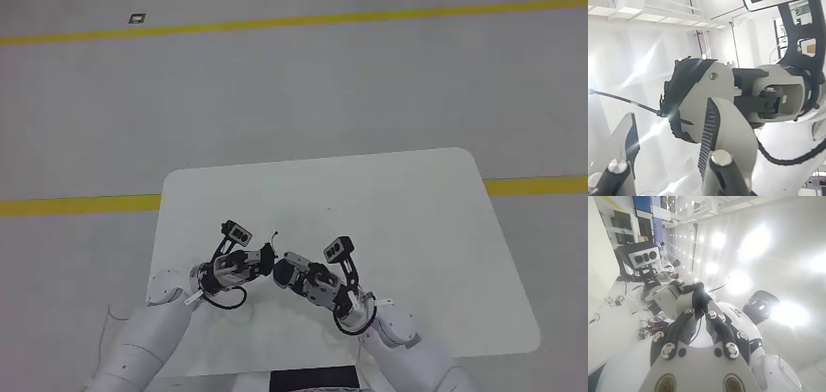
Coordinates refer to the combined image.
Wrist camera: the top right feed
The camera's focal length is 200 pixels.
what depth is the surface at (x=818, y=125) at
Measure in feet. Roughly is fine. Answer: Approximately 1 foot
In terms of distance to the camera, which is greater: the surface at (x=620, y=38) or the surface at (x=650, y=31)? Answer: The surface at (x=650, y=31)
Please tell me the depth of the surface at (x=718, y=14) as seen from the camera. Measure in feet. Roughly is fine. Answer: Approximately 24 feet
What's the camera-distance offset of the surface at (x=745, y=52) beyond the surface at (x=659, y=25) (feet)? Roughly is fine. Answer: Approximately 3 feet
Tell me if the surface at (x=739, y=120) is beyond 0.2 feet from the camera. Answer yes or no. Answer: Yes
